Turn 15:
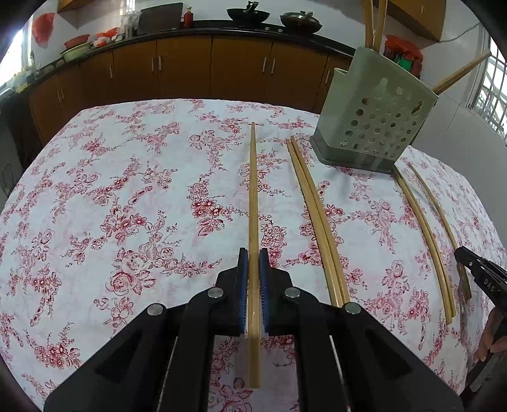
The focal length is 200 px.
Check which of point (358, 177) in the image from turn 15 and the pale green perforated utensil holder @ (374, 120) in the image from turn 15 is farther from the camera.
Point (358, 177) in the image from turn 15.
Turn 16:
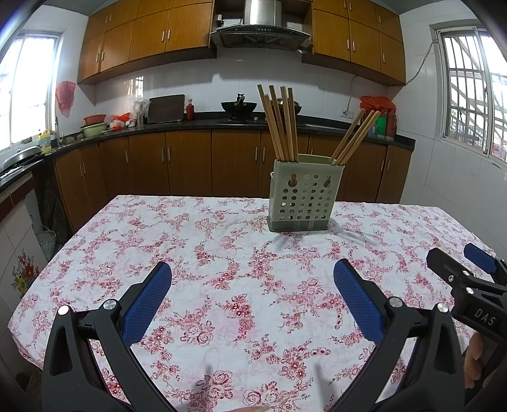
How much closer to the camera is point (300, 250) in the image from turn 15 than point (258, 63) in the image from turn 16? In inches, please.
58.1 in.
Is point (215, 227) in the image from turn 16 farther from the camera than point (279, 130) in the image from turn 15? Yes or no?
Yes.
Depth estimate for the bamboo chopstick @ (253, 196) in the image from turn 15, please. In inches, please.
6.3 in.
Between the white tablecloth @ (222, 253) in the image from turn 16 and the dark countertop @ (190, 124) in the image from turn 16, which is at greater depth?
The dark countertop.
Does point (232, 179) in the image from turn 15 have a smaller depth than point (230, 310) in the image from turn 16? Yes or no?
Yes.
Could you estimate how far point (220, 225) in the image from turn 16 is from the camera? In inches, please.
15.7 in.
